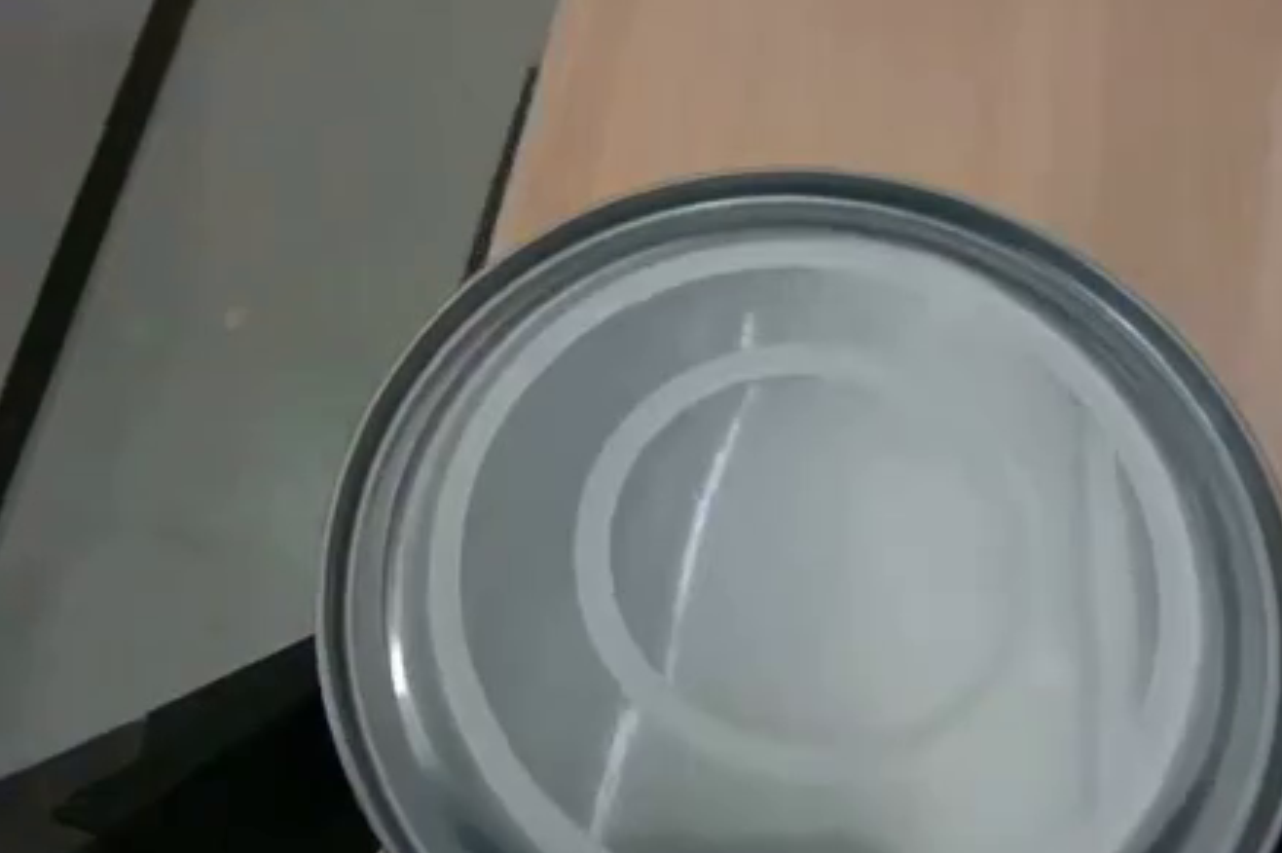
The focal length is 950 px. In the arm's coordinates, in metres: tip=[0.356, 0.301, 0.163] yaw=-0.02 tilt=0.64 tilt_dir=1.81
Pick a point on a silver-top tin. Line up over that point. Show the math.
Silver-top tin: at (819, 588)
Where the gripper would land: (791, 638)
Gap right in the image ≈ 0.006 m
Gap up in the image ≈ 0.002 m
Image right, in the arm's axes = (cos(yaw), sin(yaw)) = (cos(-0.02), sin(-0.02)) = (1.000, -0.020)
Image up, in the arm's axes = (-sin(yaw), cos(yaw)) = (0.020, 1.000)
Move = gap right × image right + gap up × image up = 0.006 × (1.000, -0.020) + 0.002 × (0.020, 1.000) = (0.006, 0.002) m
New position = tip + move = (0.356, 0.301) + (0.006, 0.002) = (0.362, 0.303) m
Length of the move = √(0.006² + 0.002²) = 0.006 m
Lined up already (within 0.02 m)? 0.006 < 0.02, so yes
